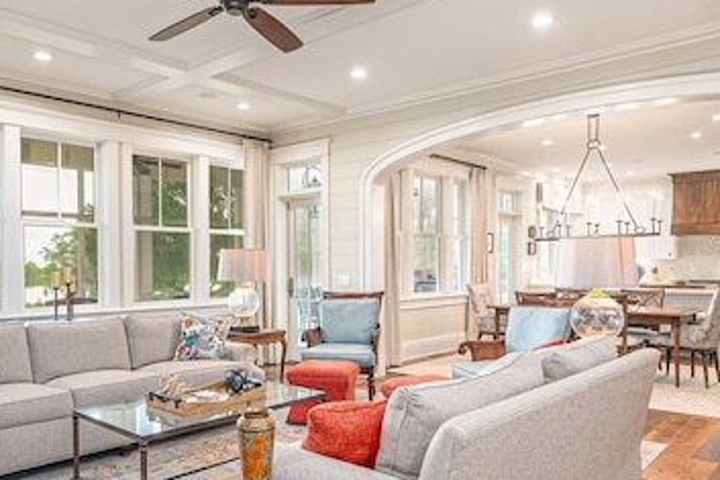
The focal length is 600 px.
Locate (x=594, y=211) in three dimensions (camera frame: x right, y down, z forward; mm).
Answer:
(4842, -554, 13168)

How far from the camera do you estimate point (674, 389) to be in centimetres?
616

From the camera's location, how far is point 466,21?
4.42m

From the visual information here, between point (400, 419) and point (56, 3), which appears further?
point (56, 3)

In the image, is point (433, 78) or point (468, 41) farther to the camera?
point (433, 78)

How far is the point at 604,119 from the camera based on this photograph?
742 cm

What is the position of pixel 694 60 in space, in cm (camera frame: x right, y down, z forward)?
(246, -132, 484)

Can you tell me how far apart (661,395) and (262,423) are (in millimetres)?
5252

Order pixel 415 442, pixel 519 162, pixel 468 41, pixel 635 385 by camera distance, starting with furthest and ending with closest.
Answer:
pixel 519 162, pixel 468 41, pixel 635 385, pixel 415 442

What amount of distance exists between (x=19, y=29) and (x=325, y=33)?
2198mm

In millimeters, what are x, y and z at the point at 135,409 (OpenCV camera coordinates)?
(-1283, 965, 3239)

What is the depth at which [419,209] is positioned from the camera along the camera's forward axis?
8.39 meters

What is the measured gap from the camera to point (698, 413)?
5.22m

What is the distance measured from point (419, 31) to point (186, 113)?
10.2 ft

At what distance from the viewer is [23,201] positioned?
17.8 feet

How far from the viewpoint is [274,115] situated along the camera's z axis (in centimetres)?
690

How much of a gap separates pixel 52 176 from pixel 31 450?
3176mm

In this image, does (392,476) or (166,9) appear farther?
(166,9)

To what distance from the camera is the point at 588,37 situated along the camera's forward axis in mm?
4824

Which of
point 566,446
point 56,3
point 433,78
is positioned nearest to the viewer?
point 566,446

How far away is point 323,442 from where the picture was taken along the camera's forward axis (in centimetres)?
199

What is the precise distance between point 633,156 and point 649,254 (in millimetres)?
3017

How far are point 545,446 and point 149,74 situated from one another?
4652 mm
